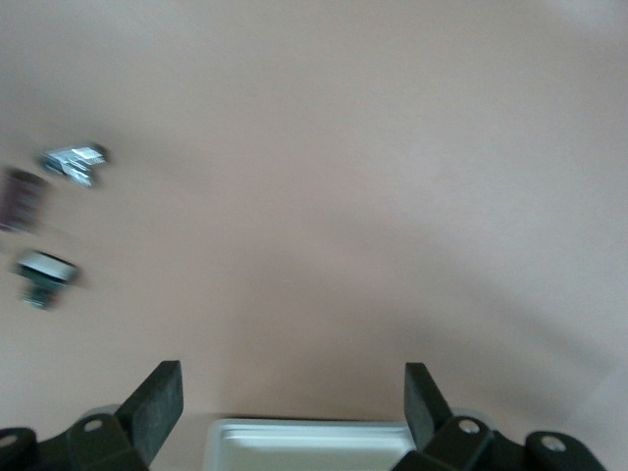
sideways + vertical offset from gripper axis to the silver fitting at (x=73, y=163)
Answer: left: 238 millimetres, up: 120 millimetres
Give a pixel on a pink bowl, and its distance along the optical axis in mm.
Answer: The camera can't see the pink bowl from here.
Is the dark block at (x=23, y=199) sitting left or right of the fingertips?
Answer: left
